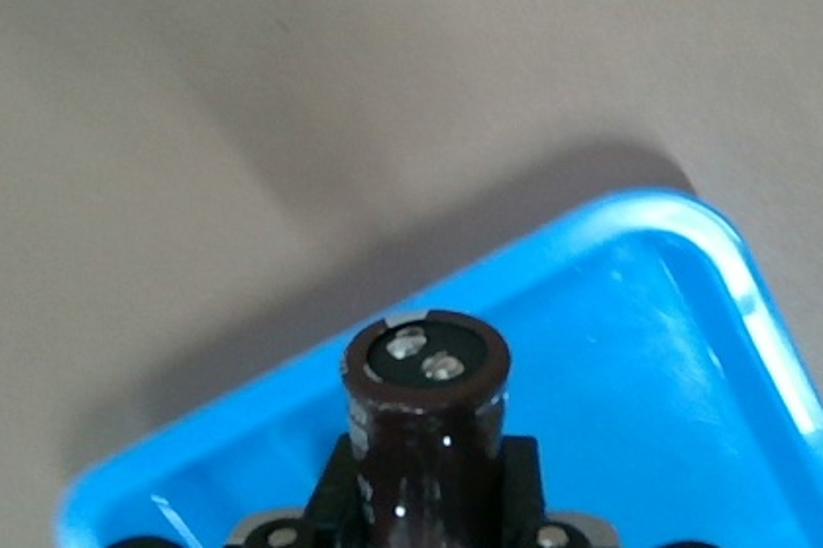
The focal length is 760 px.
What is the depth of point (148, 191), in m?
0.263
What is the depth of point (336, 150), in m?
0.260
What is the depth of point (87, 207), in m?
0.264
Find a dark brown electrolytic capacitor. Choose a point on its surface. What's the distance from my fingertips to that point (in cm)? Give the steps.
Where the fingertips would meet: pixel (435, 506), depth ≈ 16.4 cm
Dark brown electrolytic capacitor: pixel (423, 376), depth ≈ 13.2 cm
Ahead = object depth - fingertip depth = 13.2 - 16.4 = -3.2 cm
Right of the fingertips ≈ 0.0 cm
Down from the fingertips ≈ -3.5 cm
Distance = √(ahead² + right² + down²) = √((-3.2)² + 0.0² + (-3.5)²) = 4.7 cm
